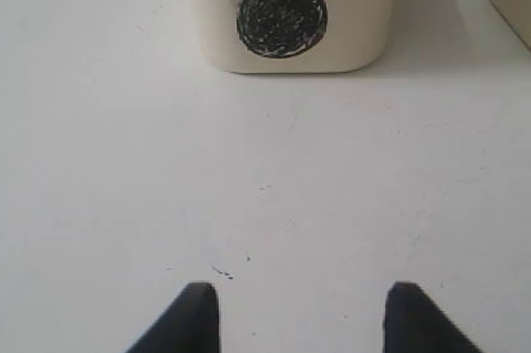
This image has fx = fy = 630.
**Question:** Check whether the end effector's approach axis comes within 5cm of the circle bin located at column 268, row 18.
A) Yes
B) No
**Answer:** A

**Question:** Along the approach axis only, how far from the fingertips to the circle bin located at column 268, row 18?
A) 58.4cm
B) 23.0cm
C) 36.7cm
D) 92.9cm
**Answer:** C

